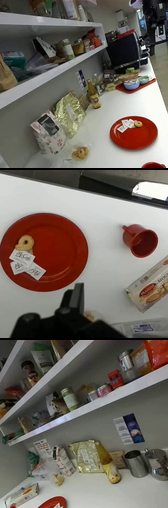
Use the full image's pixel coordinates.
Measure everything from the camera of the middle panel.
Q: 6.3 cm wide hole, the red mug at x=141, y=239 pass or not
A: no
